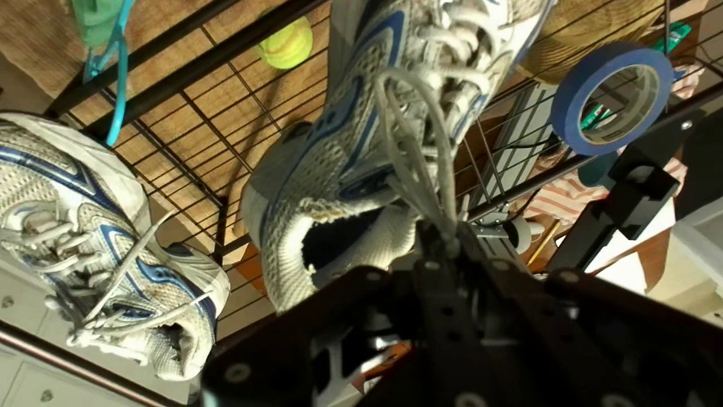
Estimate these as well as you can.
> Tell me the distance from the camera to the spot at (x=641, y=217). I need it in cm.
55.1 centimeters
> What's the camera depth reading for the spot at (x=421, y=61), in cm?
15.8 centimeters
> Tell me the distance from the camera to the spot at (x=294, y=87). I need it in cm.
64.5 centimeters
